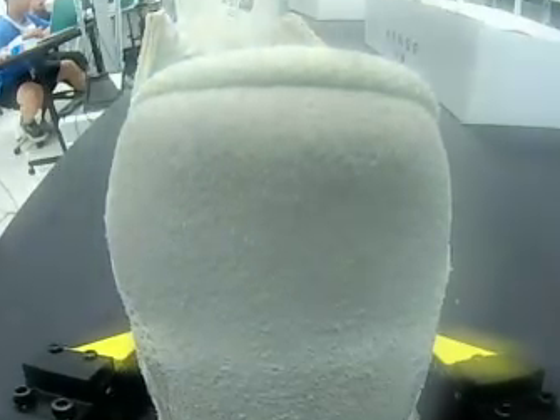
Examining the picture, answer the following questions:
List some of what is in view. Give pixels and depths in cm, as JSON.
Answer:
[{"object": "white shoe", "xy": [276, 236], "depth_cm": 5.4}]

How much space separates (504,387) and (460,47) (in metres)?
0.32

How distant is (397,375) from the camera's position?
0.06 meters

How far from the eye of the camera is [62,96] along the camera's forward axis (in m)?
2.16

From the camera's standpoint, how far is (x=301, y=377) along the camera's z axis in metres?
0.06

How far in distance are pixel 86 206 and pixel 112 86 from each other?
172.7 centimetres

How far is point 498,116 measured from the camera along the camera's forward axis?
293 millimetres

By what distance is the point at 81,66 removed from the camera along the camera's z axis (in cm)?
207.2

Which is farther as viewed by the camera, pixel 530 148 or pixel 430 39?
pixel 430 39

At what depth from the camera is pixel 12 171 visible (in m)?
1.90

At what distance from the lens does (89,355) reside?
0.07m

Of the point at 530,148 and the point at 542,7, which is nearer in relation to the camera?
the point at 530,148

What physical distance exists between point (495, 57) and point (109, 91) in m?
1.84

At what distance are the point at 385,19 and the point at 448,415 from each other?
535 millimetres

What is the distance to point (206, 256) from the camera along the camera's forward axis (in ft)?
0.18

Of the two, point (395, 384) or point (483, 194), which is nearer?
point (395, 384)

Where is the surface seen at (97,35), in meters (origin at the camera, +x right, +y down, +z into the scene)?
(-1.086, -1.019, 1.704)

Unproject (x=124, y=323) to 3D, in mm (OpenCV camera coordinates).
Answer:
(-72, 53, 146)
